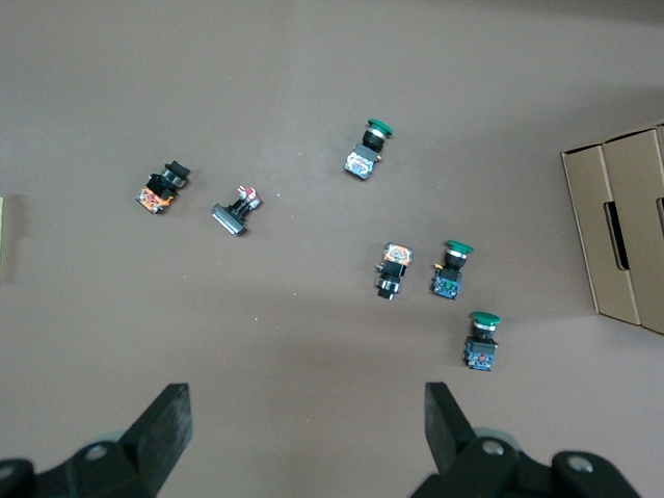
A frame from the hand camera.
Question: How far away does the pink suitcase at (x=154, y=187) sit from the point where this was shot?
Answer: I can't answer that: there isn't a pink suitcase in the photo.

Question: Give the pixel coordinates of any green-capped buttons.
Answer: (x=456, y=267)

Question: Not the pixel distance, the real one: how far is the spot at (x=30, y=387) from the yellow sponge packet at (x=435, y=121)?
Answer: I can't tell, because I don't see any yellow sponge packet.

